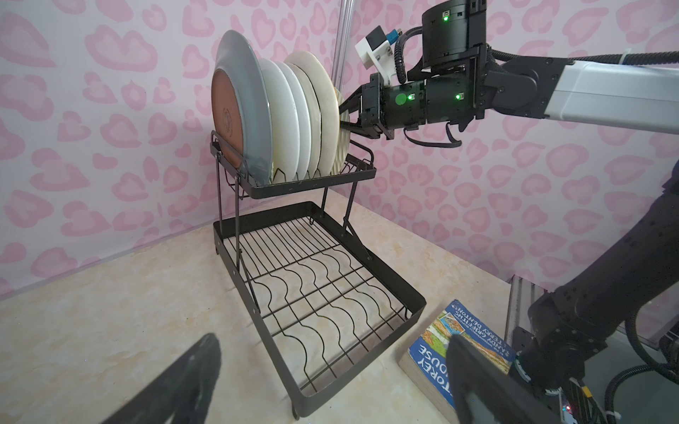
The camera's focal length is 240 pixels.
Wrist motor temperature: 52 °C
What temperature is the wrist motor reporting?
The wrist motor is reporting 52 °C.
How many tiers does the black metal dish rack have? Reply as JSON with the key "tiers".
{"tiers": 2}
Which is closer to the hand's fingertips, the raised slotted basket at (312, 184) or the spot at (323, 290)?
the raised slotted basket
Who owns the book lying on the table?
The photo can't show who owns the book.
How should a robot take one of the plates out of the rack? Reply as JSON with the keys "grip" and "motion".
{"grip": "pinch the rim gently but firmly", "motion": "lift slowly straight up until clear of the rack, without knocking the neighbouring plates"}
